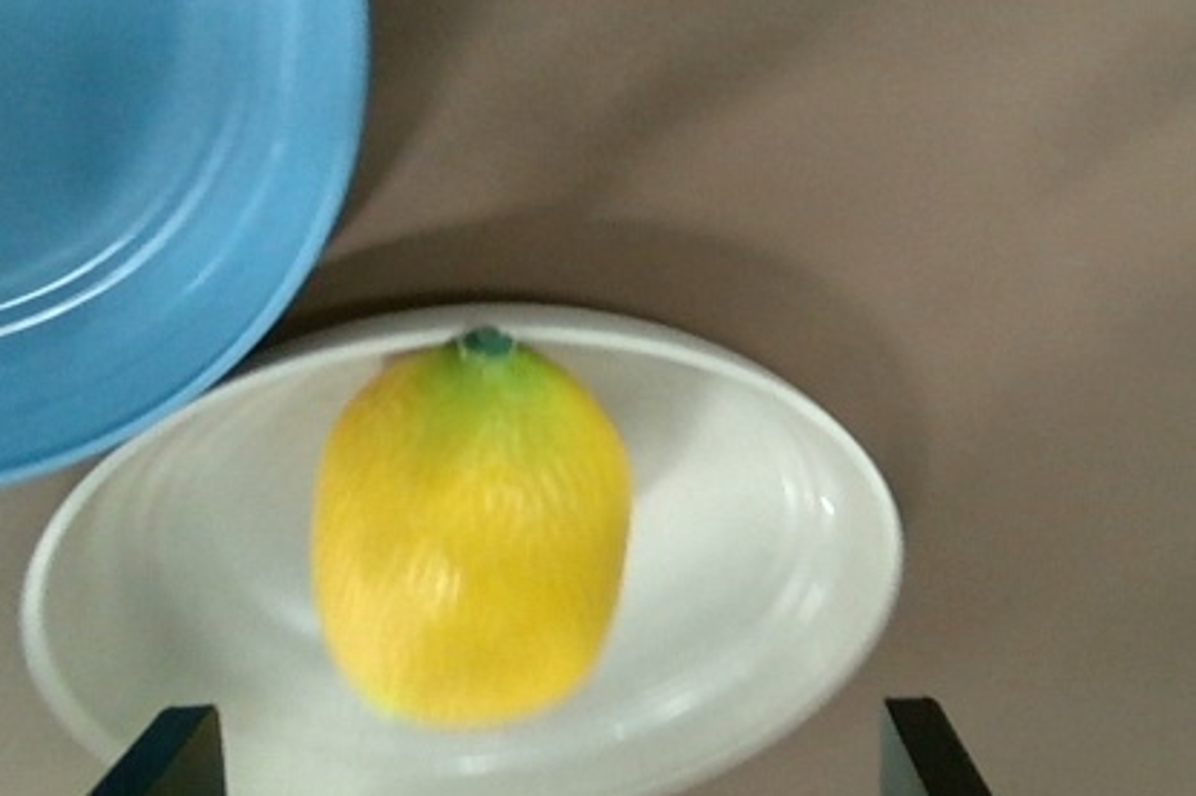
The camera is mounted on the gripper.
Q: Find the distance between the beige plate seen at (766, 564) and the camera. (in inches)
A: 11 in
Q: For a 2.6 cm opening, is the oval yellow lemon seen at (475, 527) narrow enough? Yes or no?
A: no
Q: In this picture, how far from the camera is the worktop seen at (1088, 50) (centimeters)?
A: 21 cm
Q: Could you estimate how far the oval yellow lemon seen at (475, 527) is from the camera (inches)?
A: 8 in
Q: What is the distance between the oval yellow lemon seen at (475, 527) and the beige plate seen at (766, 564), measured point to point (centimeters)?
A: 11 cm
